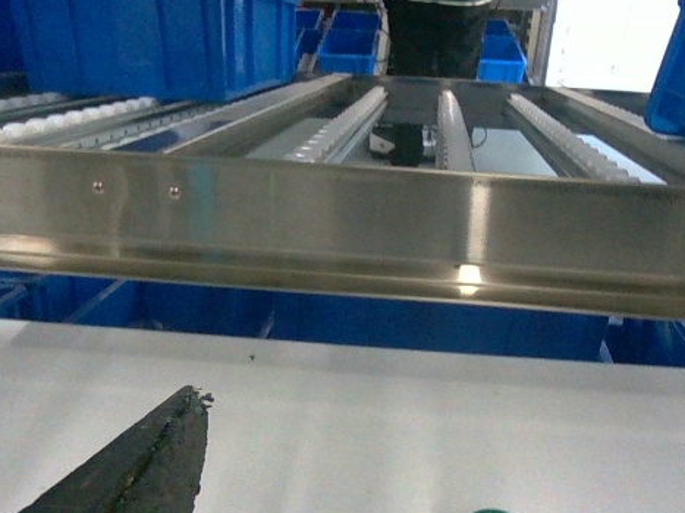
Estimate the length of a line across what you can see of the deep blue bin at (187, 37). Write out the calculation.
True size ≈ 47.3 cm
Endpoints: (19, 32), (293, 41)
Size in the image = sqrt((293 - 19)^2 + (41 - 32)^2) = 274 px
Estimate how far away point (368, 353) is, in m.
0.508
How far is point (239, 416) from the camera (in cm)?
43.8
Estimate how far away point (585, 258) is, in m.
0.422
